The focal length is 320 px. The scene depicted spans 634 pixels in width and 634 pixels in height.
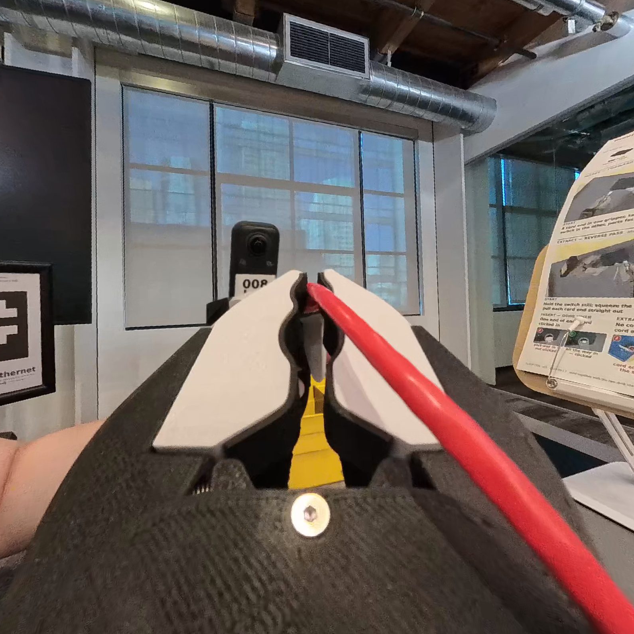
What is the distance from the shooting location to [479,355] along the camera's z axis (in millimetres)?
3591

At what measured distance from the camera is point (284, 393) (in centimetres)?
7.7

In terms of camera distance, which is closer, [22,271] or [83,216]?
[22,271]

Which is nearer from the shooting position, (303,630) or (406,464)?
(303,630)

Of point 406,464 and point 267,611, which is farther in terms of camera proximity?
point 406,464

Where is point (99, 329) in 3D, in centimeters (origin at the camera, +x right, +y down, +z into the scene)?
(-169.7, 8.1, 252.3)

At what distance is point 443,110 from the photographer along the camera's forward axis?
281.8cm

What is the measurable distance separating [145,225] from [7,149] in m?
1.590

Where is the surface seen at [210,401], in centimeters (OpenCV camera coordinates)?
(-2.4, 1.9, 7.5)

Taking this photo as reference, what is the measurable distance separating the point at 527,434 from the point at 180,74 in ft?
11.495

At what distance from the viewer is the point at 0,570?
4.172ft

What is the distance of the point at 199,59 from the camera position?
2.121 meters

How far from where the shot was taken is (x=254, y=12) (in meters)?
2.429

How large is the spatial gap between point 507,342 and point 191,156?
4158mm

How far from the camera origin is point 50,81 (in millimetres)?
1144

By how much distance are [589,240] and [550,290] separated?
8.1cm

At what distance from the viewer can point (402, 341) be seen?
0.091 m

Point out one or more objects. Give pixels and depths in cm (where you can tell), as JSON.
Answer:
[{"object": "yellow bin", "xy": [314, 447], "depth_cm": 43.4}, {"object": "instruction sheet", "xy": [616, 281], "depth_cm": 38.9}, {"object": "red ethernet cord", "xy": [451, 435]}]
